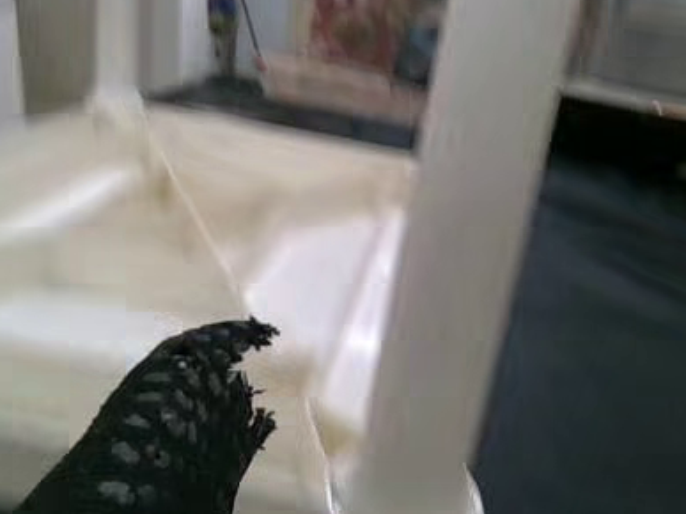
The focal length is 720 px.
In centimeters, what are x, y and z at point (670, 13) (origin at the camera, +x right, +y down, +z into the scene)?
(41.1, -30.5, 87.8)

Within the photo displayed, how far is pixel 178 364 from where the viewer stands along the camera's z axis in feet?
0.28

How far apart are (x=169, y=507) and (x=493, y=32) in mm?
151

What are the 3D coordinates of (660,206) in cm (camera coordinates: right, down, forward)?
(37.0, -5.9, 80.6)

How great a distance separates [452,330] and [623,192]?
706mm

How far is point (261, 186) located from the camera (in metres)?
0.58

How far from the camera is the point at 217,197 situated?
542 mm

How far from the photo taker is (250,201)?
1.786 ft

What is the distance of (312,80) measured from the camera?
1.34 metres

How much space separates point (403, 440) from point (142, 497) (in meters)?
0.17

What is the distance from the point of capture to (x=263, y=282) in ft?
1.39

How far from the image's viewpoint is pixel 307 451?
0.858 ft

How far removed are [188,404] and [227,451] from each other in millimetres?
10

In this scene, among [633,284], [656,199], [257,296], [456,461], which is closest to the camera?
[456,461]

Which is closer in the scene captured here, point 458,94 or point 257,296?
point 458,94

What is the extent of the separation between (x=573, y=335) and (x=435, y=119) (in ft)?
1.00

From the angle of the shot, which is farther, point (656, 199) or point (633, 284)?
point (656, 199)

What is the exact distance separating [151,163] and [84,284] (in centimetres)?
21.4

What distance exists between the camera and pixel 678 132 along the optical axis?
935mm

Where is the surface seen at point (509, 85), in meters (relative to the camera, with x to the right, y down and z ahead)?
(0.044, -0.044, 0.186)

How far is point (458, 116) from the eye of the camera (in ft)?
0.63

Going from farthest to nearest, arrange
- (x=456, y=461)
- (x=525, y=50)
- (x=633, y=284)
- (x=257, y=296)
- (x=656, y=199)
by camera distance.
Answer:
(x=656, y=199), (x=633, y=284), (x=257, y=296), (x=456, y=461), (x=525, y=50)
